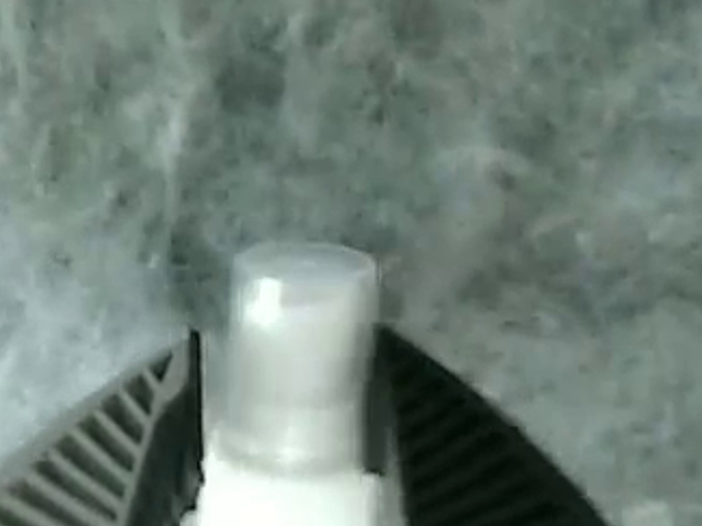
How far off is the point at (347,100) from the point at (683,488) in centimeters? No need to be exact. Say it as you would aloud.
Seven centimetres

How far away from the viewer does the point at (497,217) sit in centimeters? No need to be exact. Say it as you would aloud.
Twelve centimetres

What depth would a depth sensor at the camera report for the point at (683,488) in centimeters? No need to be exact. Say it as you would aloud.
Fourteen centimetres

Looking at this photo, what's the depth of the point at (620,239) in centimeters? No need to be exact. Say it as you would aloud.
Twelve centimetres

Estimate how far from the lens the point at (265,1) is. (Unit: centimeters) No need to be exact. Say it as you would aloud.
Eleven centimetres

What's the distance to the point at (397,230) from the camera position in centimeters? No need to be exact. Say it as you would aloud.
Twelve centimetres

Along the viewing direction, how far away is the point at (347,100) in centimeters? No need to be exact. Say it as you would aloud.
Twelve centimetres

How much is the distance from the point at (96,163) to the point at (497,217) in centimeters? No need to be exact. Say it as you would aloud.
Five centimetres

